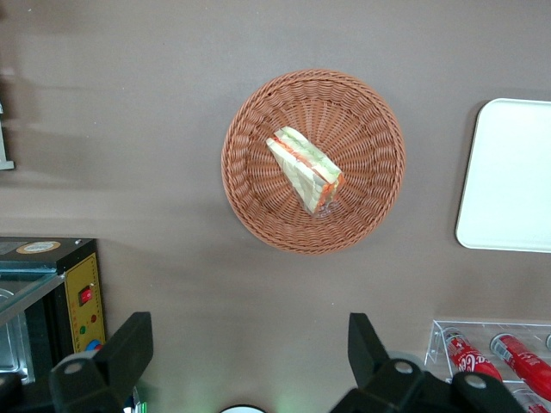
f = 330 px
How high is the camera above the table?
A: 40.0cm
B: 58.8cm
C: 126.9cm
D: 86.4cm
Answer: B
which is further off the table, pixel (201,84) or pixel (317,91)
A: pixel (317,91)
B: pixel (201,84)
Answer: A
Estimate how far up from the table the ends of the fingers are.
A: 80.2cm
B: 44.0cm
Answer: B
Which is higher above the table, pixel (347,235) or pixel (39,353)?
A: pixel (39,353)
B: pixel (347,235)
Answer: A
